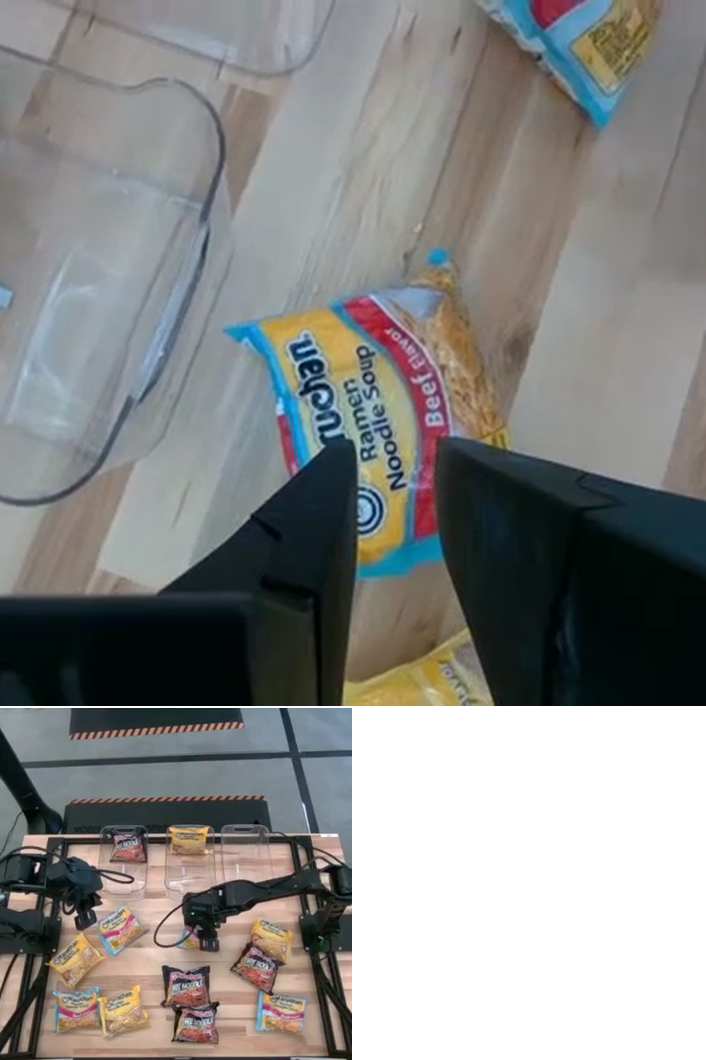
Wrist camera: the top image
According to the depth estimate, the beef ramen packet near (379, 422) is 289 millimeters from the camera.
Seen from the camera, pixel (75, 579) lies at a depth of 316 millimeters.
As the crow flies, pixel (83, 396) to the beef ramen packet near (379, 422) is 159 millimeters.
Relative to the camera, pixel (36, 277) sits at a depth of 337 millimeters.
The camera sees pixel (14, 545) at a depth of 317 millimeters.
